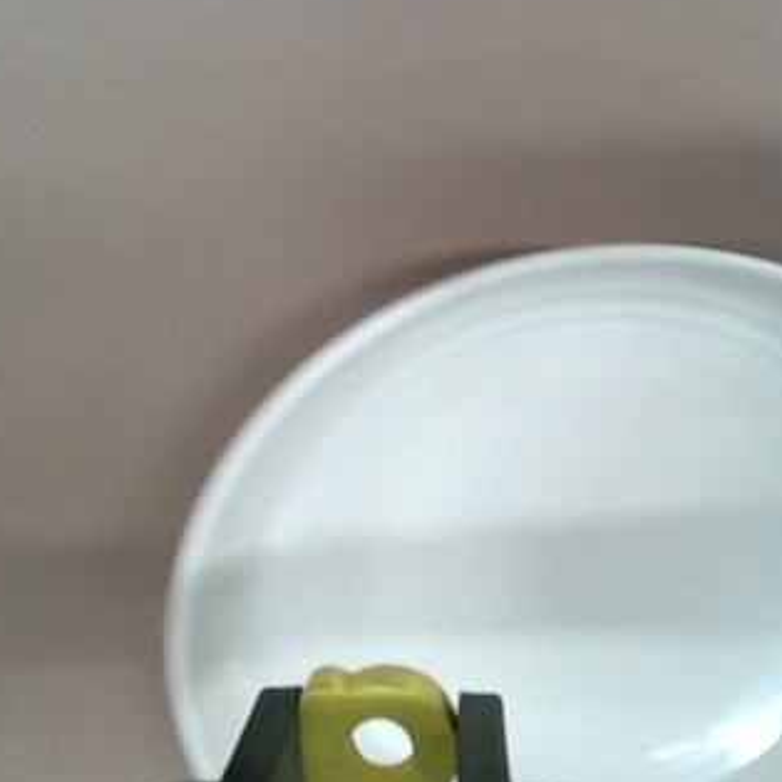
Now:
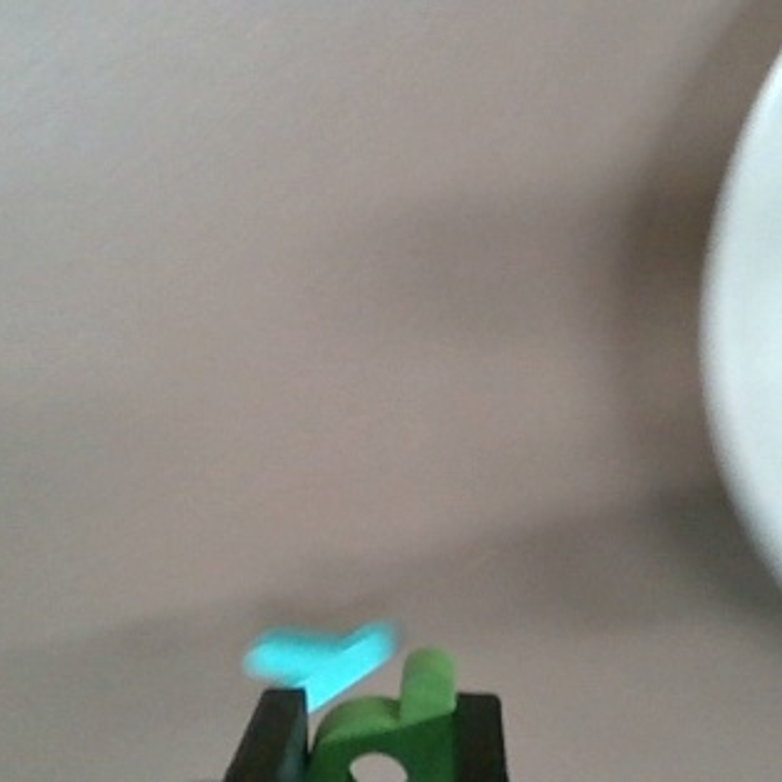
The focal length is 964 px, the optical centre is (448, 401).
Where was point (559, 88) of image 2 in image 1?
[98, 382]
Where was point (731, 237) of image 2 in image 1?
[195, 568]
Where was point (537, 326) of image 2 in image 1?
[68, 573]
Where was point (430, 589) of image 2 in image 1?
out of view
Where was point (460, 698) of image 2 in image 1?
on the gripper
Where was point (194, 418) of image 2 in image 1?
out of view
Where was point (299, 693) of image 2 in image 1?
on the gripper
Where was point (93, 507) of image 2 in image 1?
out of view
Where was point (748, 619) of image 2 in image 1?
out of view
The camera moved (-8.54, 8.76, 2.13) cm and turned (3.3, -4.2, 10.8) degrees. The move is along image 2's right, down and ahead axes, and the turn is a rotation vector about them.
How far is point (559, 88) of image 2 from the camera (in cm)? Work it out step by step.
Match in image 1: (98, 382)
Lens distortion: small
Corrected for the turn = (98, 382) rotated by (-3.3, 4.2, -10.8) degrees = (183, 495)
Shift in y = 495 − 88 = 407 px
Pixels from centre = 495 − 401 = 94 px
Depth = (focal length × move down − pixels from centre × move ahead) ÷ shift = (964 × 8.76 − 94 × 2.13) ÷ 407 = (8444.64 − 200.22) ÷ 407 = 8244.42 ÷ 407 = 20.3 cm
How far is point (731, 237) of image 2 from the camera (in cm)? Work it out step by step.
Match in image 1: (195, 568)
Lens distortion: small
Corrected for the turn = (195, 568) rotated by (-3.3, 4.2, -10.8) degrees = (307, 661)
Shift in x = 307 − 731 = -424 px
Pixels from centre = 307 − 448 = -141 px
Depth = (focal length × move right − pixels from centre × move ahead) ÷ shift = (964 × (-8.54) − (-141) × 2.13) ÷ (-424) = (-8232.56 − (-300.33)) ÷ (-424) = -7932.23 ÷ (-424) = 18.7 cm
